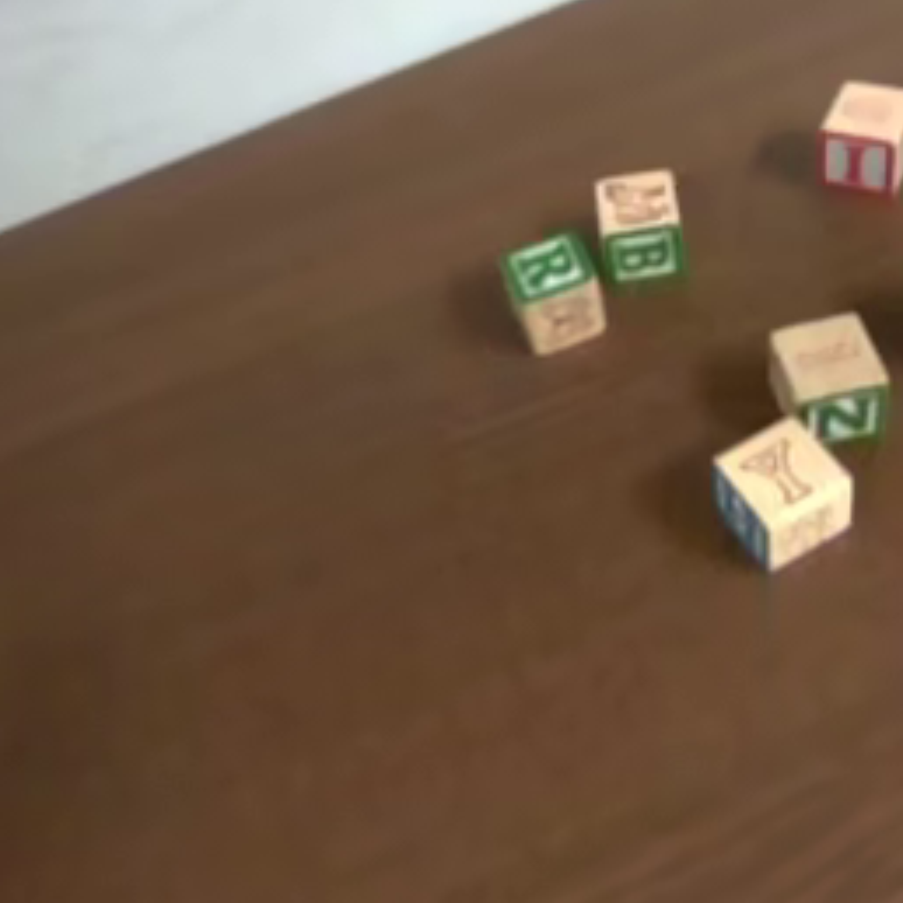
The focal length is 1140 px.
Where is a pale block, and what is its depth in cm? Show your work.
Position in the image: (782, 481)
Opposite edges: (755, 439), (813, 547)
Size in the image = √((813 - 755)² + (547 - 439)²) = 123 px
Real size ≈ 3.8 cm
Distance from the camera = focal length × real size / size in the image = 1140 × 3.8 / 123 = 35.2 cm
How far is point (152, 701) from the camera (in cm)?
38.6
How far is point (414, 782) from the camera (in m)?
0.347
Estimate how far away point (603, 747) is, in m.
0.340
